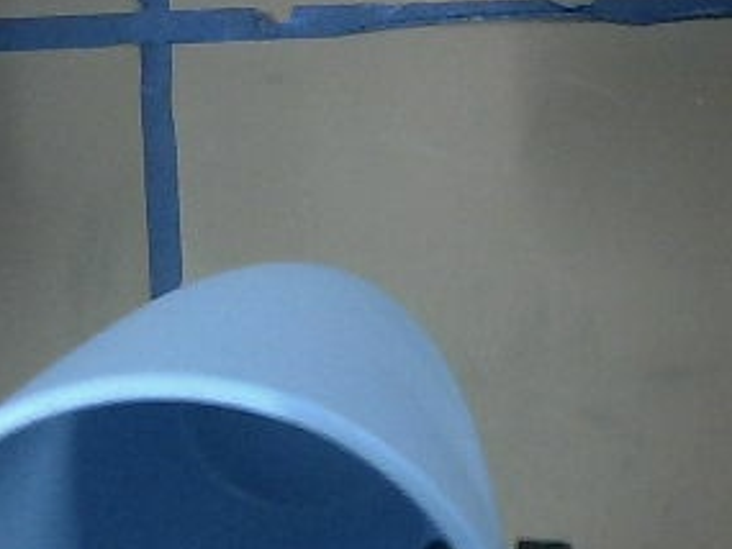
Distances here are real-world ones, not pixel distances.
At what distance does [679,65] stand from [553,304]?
8.0 cm

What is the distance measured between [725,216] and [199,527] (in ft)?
0.646

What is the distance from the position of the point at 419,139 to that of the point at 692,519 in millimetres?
143

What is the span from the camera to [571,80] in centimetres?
34.4

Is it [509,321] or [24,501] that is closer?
[24,501]

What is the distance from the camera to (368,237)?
358 mm

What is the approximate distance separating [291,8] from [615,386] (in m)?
0.149

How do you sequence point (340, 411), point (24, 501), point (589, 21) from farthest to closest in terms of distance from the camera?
point (589, 21)
point (24, 501)
point (340, 411)

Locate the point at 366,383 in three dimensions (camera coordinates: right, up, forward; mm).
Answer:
(0, -15, 165)

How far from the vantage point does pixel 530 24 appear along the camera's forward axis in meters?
0.342

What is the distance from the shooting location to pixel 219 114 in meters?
0.354

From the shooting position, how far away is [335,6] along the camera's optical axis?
34.6 cm

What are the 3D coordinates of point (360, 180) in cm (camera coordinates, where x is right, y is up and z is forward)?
(-0.2, 2.8, 35.5)

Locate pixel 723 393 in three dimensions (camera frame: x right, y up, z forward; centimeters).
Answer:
(10.8, -3.6, 35.9)

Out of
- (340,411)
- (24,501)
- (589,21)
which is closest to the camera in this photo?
(340,411)

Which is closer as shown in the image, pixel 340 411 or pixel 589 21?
pixel 340 411

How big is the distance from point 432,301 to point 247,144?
73 mm

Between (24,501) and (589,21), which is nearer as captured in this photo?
(24,501)

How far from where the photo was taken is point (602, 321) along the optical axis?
357mm

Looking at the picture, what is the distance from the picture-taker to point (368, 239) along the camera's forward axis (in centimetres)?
35.8

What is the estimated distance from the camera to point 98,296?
1.206ft

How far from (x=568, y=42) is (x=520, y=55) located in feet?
0.048

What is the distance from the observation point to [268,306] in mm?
217
